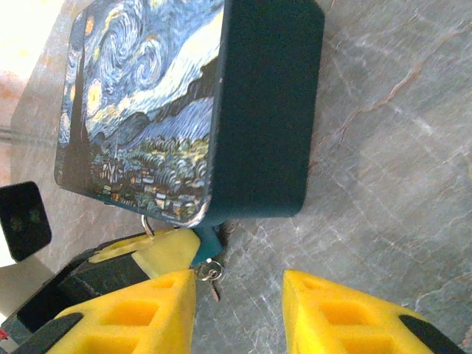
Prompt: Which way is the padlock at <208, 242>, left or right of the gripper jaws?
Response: Left.

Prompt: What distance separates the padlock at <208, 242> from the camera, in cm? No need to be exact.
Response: Somewhere near 19 cm.

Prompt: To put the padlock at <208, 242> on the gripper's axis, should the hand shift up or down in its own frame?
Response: The gripper should go down.

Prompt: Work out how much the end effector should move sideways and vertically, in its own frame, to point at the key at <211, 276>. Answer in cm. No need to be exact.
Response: It's 2 cm to the left and 8 cm down.

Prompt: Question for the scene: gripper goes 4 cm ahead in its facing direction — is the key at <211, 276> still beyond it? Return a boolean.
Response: true

